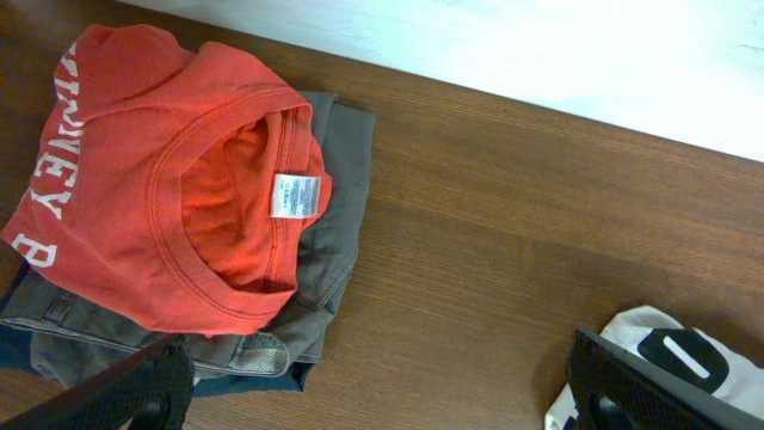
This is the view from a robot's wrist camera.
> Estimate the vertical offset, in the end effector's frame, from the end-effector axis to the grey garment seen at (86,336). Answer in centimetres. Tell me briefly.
Shift 13.9 cm down.
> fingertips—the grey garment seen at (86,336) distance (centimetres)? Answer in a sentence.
The grey garment seen at (86,336) sits 30.6 cm from the gripper's fingertips.
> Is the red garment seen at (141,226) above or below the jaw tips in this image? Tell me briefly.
In the image, the red garment seen at (141,226) is above the jaw tips.
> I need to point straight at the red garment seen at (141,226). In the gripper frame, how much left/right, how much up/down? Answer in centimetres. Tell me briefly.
Move 17.6 cm left and 5.9 cm down.
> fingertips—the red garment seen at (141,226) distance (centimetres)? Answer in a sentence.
The red garment seen at (141,226) sits 25.7 cm from the gripper's fingertips.
